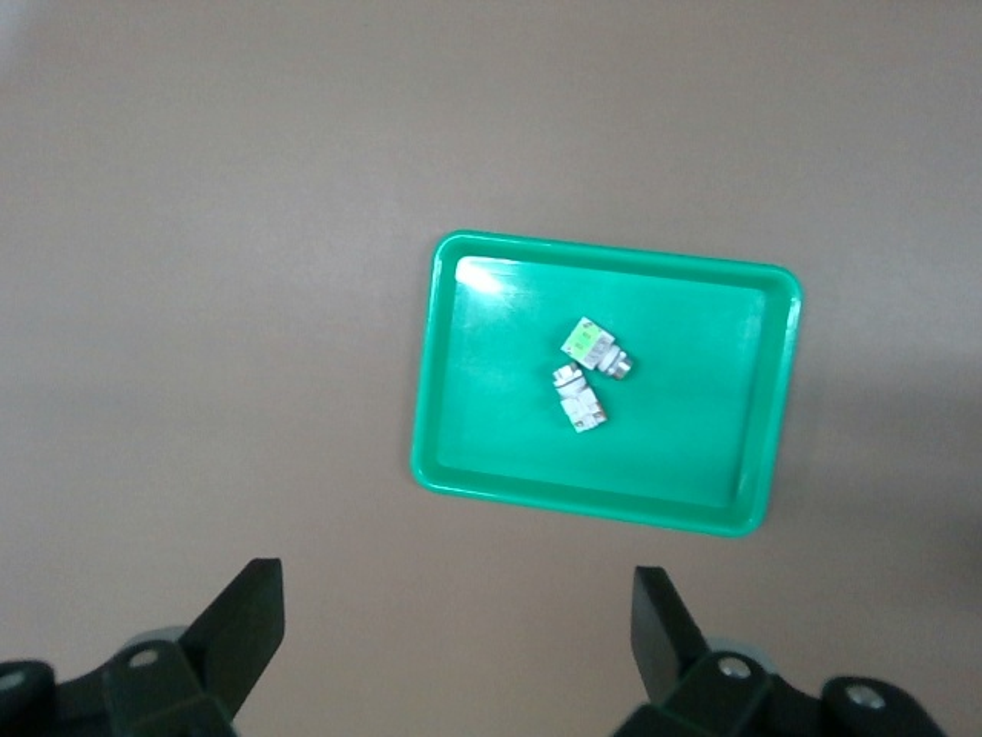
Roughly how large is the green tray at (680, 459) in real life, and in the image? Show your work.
Physical size ~ 33.5 cm
Opposite edges: (423, 363), (782, 404)
Apparent size = sqrt((782 - 423)**2 + (404 - 363)**2) = 361 px
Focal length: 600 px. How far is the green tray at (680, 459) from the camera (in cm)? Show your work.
Depth = focal length * physical size / apparent size = 600 * 33.5 / 361 = 55.7 cm
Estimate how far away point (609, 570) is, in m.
0.593
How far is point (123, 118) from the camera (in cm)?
59.7
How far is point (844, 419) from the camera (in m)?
0.556
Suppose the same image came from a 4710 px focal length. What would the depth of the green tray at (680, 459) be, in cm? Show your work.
Depth = focal length * physical size / apparent size = 4710 * 33.5 / 361 = 437.1 cm
